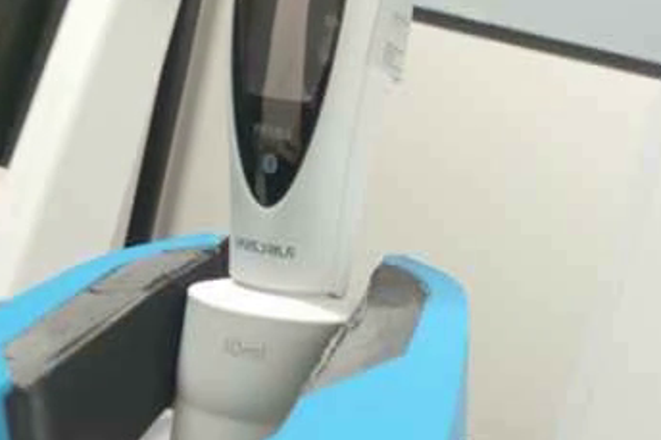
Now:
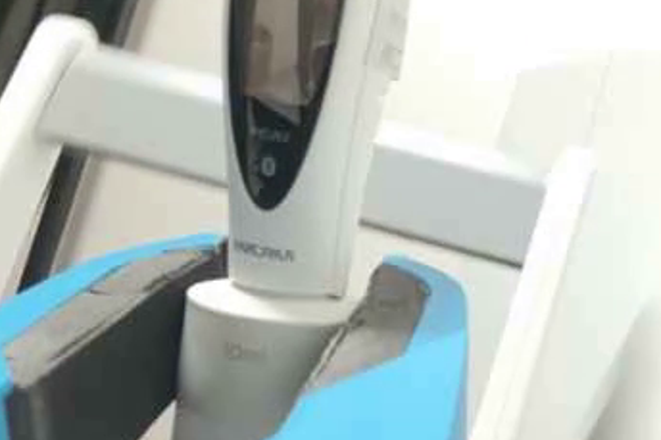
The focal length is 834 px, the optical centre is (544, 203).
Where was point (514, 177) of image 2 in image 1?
out of view
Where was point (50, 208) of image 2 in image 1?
[171, 75]
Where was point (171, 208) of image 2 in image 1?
hidden
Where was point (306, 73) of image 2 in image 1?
moved
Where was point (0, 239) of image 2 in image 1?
[126, 88]
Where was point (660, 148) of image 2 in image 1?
out of view
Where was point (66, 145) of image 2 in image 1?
out of view
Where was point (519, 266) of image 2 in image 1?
out of view
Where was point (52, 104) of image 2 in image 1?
out of view
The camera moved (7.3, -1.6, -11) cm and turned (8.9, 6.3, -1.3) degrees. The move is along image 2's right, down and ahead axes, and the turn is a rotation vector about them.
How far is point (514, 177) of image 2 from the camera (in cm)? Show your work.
Match in image 1: out of view, so can't triangulate
Depth by eye ≈ 39.5 cm
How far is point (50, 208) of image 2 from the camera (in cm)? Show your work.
Match in image 1: (171, 75)
Lens distortion: too large to triangulate
Depth by eye ≈ 99.6 cm
